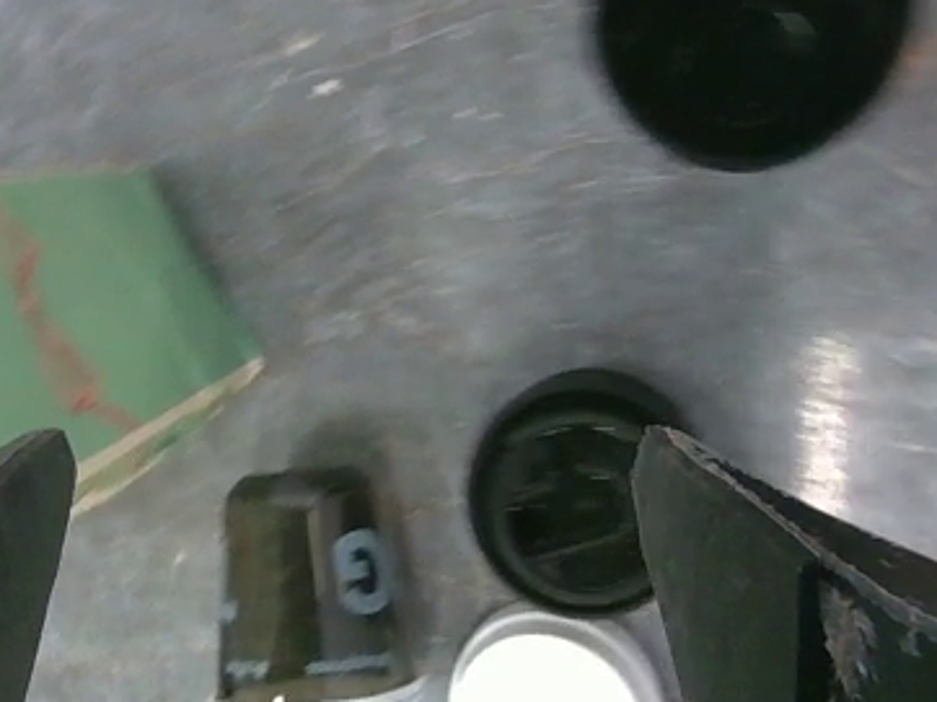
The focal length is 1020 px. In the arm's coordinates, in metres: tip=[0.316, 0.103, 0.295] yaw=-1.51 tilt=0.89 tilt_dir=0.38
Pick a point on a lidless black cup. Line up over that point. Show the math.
Lidless black cup: pixel (751, 3)
Spot straight below the gripper: (612, 330)
Error right in the picture ≈ 0.053 m
Error up in the picture ≈ 0.120 m
Picture right, in the arm's axes = (cos(yaw), sin(yaw)) = (cos(-1.51), sin(-1.51)) = (0.061, -0.998)
Picture up, in the arm's axes = (-sin(yaw), cos(yaw)) = (0.998, 0.061)
Move = error right × picture right + error up × picture up = 0.053 × (0.061, -0.998) + 0.120 × (0.998, 0.061) = (0.123, -0.046) m
New position = tip + move = (0.316, 0.103) + (0.123, -0.046) = (0.439, 0.057) m
Distance to move = √(0.123² + (-0.046)²) = 0.131 m
Lined up to begin with (within 0.02 m)? 0.131 ≥ 0.02, so no
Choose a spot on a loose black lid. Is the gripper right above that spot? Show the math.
Loose black lid: pixel (573, 490)
Spot straight below the gripper: (612, 330)
Error right in the picture ≈ -0.007 m
Error up in the picture ≈ -0.055 m
Picture right, in the arm's axes = (cos(yaw), sin(yaw)) = (cos(-1.51), sin(-1.51)) = (0.061, -0.998)
Picture up, in the arm's axes = (-sin(yaw), cos(yaw)) = (0.998, 0.061)
Move = error right × picture right + error up × picture up = -0.007 × (0.061, -0.998) + (-0.055) × (0.998, 0.061) = (-0.055, 0.004) m
New position = tip + move = (0.316, 0.103) + (-0.055, 0.004) = (0.261, 0.107) m
Distance to move = √((-0.055)² + 0.004²) = 0.055 m
Lined up (within 0.02 m)? 0.055 ≥ 0.02, so no
